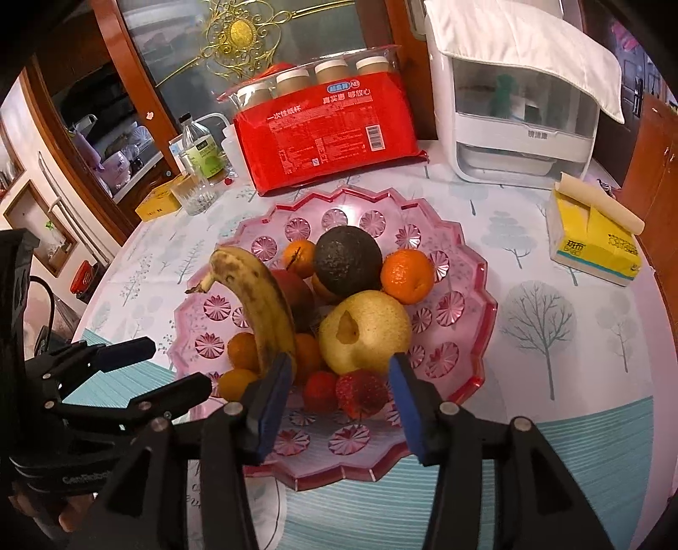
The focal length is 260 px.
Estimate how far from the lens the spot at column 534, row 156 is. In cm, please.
25.4 centimeters
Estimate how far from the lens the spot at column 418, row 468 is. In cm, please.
16.3 centimeters
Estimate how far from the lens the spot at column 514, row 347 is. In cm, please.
19.6 centimeters
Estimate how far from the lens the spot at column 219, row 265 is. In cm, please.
19.1 centimeters
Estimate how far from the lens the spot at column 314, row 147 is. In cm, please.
35.8 centimeters
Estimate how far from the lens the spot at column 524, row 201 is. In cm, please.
29.3 centimeters
